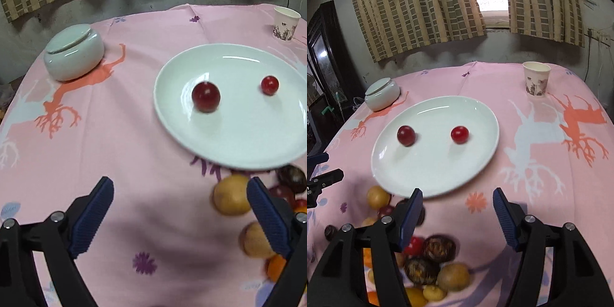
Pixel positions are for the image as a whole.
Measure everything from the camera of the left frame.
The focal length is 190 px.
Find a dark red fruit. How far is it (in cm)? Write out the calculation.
Position in the image: (206, 95)
Edges: (206, 81), (206, 113)
Size in pixels = 113 - 81 = 32 px
True size: about 4.3 cm
Depth = focal length * true size / size in pixels = 190 * 4.3 / 32 = 25.5 cm
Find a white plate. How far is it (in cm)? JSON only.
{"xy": [241, 153], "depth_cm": 22.7}
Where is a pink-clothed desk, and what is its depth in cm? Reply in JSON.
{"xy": [124, 147], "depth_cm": 24.5}
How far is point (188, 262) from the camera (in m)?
0.161
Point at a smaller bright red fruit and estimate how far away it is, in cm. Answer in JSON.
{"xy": [270, 84], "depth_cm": 27.2}
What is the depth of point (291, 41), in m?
0.394
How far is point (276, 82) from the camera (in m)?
0.270
